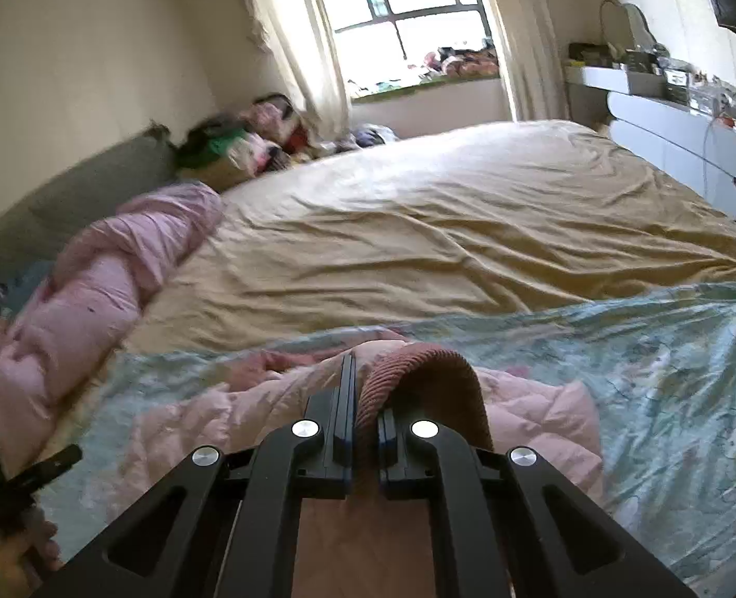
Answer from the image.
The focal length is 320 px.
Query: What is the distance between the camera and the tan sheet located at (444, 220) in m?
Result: About 0.61 m.
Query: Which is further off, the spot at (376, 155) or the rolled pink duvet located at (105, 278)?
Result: The spot at (376, 155).
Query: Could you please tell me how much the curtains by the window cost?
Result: I can't tell their price from the photo.
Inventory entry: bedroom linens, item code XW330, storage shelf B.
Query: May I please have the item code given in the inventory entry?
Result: XW330
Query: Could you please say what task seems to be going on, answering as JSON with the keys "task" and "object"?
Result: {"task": "handling or folding a soft item on a bed", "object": "pink quilted item"}
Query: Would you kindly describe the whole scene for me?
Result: This is a bedroom with a large bed covered in a tan sheet and a blue-green patterned one, with a pink quilted item lying near the dark gripper. A rolled pink bundle and a pile of fabrics lie along the left side. A window with pale curtains is at the back, and white furniture with small items on top stands on the right.
